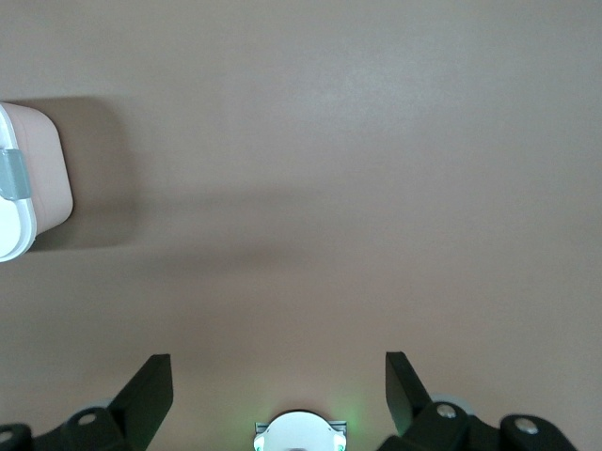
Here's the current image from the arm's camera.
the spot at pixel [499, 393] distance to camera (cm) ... 71
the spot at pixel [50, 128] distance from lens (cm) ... 56
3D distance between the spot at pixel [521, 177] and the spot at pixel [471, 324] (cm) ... 28
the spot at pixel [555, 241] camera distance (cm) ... 63
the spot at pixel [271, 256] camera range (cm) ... 65
